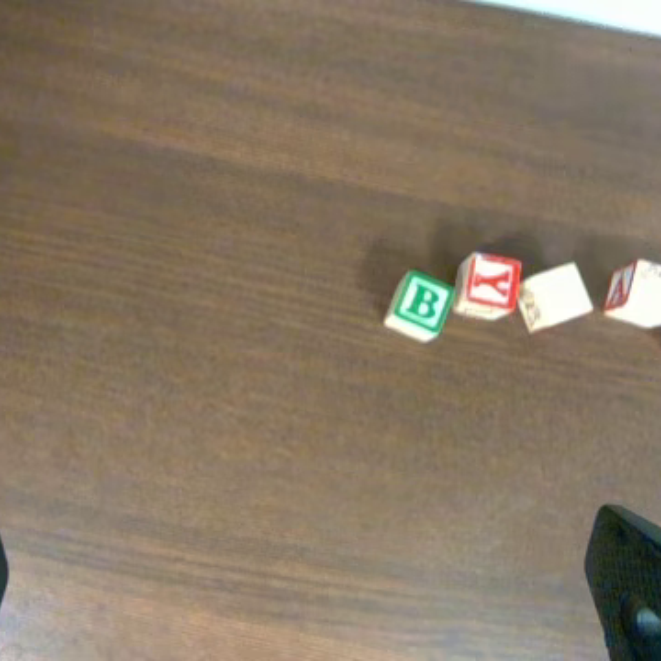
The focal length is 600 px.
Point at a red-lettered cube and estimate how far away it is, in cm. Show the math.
Location: (485, 285)
Opposite edges: (456, 282), (517, 291)
Size in pixels = sqrt((517 - 456)^2 + (291 - 282)^2) = 62 px
Physical size: about 3.6 cm
Depth = focal length * physical size / size in pixels = 600 * 3.6 / 62 = 34.8 cm
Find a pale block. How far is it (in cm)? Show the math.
Location: (553, 296)
Opposite edges: (520, 310), (583, 285)
Size in pixels = sqrt((583 - 520)^2 + (310 - 285)^2) = 68 px
Physical size: about 3.8 cm
Depth = focal length * physical size / size in pixels = 600 * 3.8 / 68 = 33.5 cm
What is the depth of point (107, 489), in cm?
36.2
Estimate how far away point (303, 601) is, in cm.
35.4
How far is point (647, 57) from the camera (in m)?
0.408
